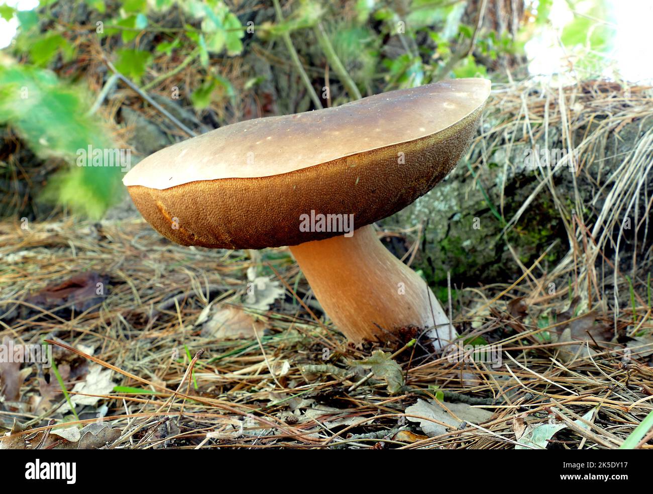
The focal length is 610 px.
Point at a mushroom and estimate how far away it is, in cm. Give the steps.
Position in the image: (322, 196)
Edge pixels: (134, 201), (452, 167)
Size in the image = sqrt((452 - 134)^2 + (201 - 167)^2) = 320 px
Real size ≈ 12.2 cm
Depth = focal length * real size / size in the image = 610 * 12.2 / 320 = 23.3 cm
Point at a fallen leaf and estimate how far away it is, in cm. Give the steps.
Position in the image: (444, 415)
Edge pixels: (406, 416), (493, 414)
Size in the image = sqrt((493 - 406)^2 + (416 - 414)^2) = 87 px
Real size ≈ 3.3 cm
Depth = focal length * real size / size in the image = 610 * 3.3 / 87 = 23.1 cm
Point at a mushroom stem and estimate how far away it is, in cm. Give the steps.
Position in the image: (369, 289)
Edge pixels: (294, 245), (453, 338)
Size in the image = sqrt((453 - 294)^2 + (338 - 245)^2) = 184 px
Real size ≈ 8.5 cm
Depth = focal length * real size / size in the image = 610 * 8.5 / 184 = 28.2 cm
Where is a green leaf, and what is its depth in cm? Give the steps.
Position in the image: (546, 433)
Edge pixels: (515, 447), (596, 409)
Size in the image = sqrt((596 - 515)^2 + (447 - 409)^2) = 89 px
Real size ≈ 3.0 cm
Depth = focal length * real size / size in the image = 610 * 3.0 / 89 = 20.6 cm
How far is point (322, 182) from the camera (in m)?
0.213
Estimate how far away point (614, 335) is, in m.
0.275
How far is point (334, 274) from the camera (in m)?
0.275
